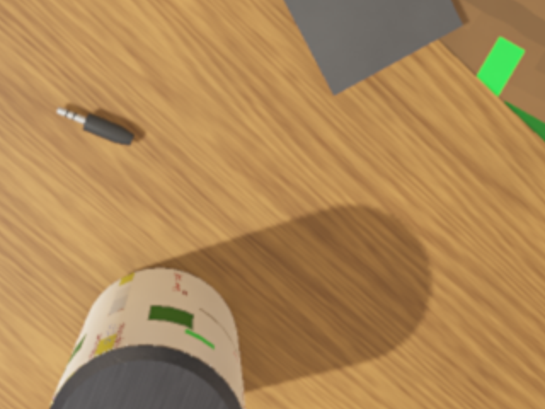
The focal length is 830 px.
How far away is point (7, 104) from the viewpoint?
37.6 centimetres

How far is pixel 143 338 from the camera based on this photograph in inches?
11.80

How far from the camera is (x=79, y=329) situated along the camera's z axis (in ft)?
1.311

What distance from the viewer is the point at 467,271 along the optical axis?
410 mm

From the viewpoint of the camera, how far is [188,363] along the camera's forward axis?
0.293 meters

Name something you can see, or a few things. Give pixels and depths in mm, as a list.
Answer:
- can (150, 408): 293 mm
- plug (101, 126): 373 mm

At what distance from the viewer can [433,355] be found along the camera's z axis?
41.7cm

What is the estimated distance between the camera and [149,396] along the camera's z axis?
0.960ft

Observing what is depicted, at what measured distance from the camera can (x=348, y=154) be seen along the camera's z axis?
1.292ft
